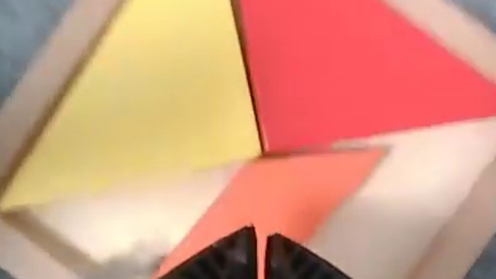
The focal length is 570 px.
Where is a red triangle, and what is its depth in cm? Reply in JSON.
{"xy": [342, 69], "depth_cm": 14.5}
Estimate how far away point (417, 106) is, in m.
0.145
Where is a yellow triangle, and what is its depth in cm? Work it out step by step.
Position in the image: (158, 103)
Edge pixels: (98, 46), (259, 147)
Size in pixels = √((259 − 98)² + (147 − 46)²) = 190 px
True size ≈ 4.9 cm
Depth = focal length × true size / size in pixels = 570 × 4.9 / 190 = 14.7 cm
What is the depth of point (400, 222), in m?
0.153
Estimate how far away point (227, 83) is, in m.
0.145
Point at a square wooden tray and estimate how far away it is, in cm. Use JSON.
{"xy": [35, 255], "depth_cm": 14.8}
